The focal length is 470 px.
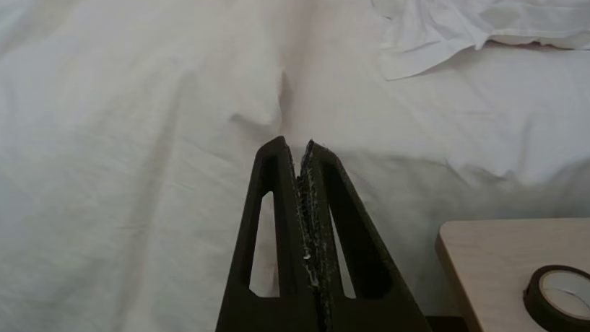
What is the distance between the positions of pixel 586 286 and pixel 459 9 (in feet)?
0.951

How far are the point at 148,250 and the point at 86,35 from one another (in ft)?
0.623

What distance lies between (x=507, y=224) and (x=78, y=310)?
36.5cm

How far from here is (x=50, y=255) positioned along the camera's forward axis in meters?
0.342

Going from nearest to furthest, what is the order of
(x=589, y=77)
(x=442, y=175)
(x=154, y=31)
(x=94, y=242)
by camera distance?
(x=94, y=242) → (x=154, y=31) → (x=442, y=175) → (x=589, y=77)

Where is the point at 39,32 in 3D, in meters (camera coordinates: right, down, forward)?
(-0.211, -0.110, 0.374)

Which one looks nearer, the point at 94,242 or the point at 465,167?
the point at 94,242

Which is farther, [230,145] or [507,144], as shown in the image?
[507,144]

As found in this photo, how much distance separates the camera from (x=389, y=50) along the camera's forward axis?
0.520 m

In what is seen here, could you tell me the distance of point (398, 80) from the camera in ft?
1.581

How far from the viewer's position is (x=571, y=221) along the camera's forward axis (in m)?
0.434

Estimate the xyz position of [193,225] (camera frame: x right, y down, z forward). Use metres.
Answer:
(-0.077, 0.045, 0.346)

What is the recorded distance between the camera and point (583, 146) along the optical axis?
44.3cm

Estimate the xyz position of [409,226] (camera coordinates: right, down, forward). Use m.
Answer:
(0.109, 0.059, 0.460)

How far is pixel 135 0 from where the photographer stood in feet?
1.354

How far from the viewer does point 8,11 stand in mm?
374

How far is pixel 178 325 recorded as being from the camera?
35.2 cm

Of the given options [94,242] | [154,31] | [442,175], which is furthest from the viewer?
[442,175]

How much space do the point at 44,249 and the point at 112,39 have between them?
0.181m

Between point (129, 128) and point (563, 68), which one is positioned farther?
point (563, 68)

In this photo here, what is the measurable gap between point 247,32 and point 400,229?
23.4 cm

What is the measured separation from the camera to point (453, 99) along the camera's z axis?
46.5 cm

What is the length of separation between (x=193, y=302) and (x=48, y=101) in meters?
0.195
